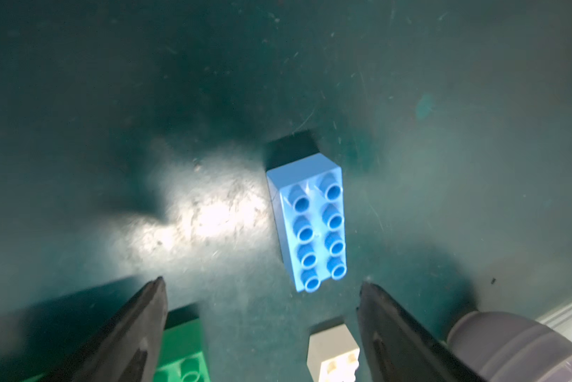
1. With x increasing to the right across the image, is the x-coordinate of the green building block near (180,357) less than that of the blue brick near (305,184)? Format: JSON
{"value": "yes"}
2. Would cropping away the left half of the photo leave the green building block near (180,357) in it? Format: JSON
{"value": "no"}
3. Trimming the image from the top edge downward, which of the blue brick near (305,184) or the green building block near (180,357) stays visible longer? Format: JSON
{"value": "the green building block"}
